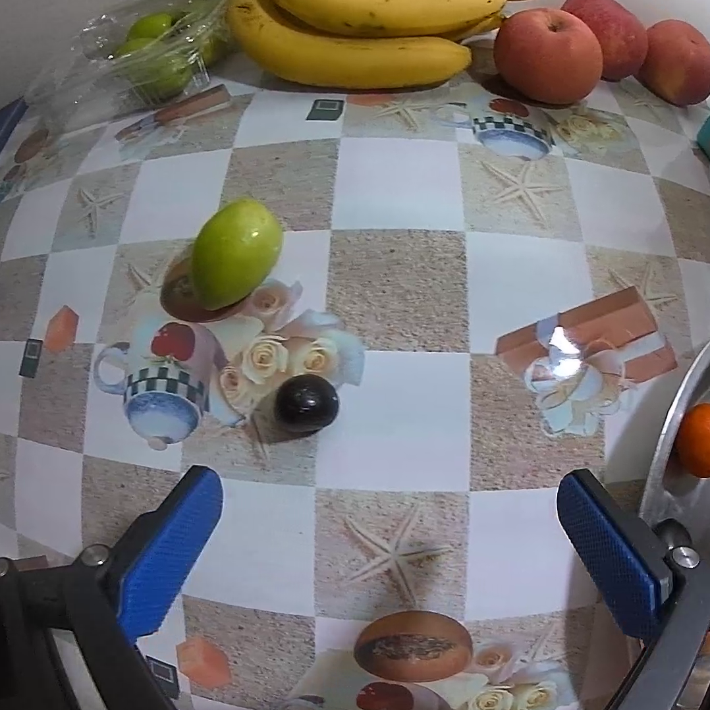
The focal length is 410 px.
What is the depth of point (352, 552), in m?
0.160
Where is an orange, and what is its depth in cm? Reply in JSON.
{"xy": [707, 429], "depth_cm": 14.3}
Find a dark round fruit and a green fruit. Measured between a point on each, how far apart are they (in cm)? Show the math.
Dark round fruit: pixel (304, 402), depth ≈ 15.5 cm
Green fruit: pixel (238, 244), depth ≈ 16.1 cm
Offset across the image ≈ 7.3 cm
Depth offset = 16.1 − 15.5 = 0.6 cm
Straight-line distance = √(offset across the image² + depth offset²) = √(7.3² + 0.6²) = 7.3 cm
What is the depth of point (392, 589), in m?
0.156
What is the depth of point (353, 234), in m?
0.196
